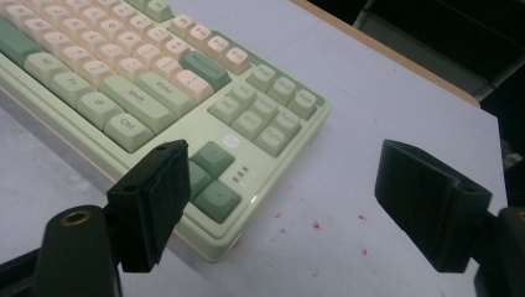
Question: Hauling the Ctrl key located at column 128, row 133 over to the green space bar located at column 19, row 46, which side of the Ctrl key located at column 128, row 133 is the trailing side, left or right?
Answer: right

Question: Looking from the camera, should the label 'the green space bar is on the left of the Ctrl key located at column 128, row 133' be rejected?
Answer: no

